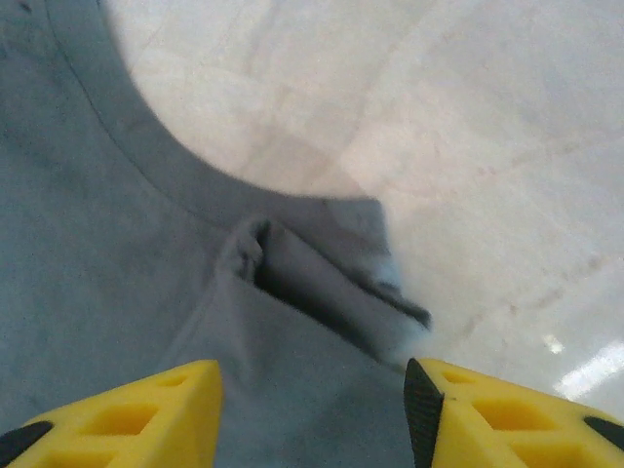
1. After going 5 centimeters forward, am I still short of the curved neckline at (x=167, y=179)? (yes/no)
yes
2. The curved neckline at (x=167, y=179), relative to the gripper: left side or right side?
left
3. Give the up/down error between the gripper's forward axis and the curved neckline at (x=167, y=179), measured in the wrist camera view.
1.2 centimeters up
